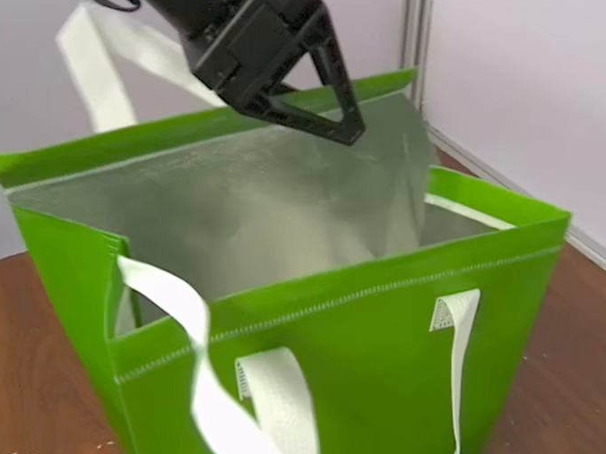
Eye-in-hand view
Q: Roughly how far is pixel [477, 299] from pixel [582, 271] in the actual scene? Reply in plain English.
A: Estimated: 410 mm.
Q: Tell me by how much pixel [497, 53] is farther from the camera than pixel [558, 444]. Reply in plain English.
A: 260 mm more distance.
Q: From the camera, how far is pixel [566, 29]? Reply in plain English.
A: I'd say 660 mm.
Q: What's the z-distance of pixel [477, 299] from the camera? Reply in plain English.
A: That's 335 mm.
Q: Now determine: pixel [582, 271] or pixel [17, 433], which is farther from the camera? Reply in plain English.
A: That's pixel [582, 271].
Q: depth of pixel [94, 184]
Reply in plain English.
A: I'd estimate 341 mm.
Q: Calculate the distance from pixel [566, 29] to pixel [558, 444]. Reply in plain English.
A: I'd say 412 mm.
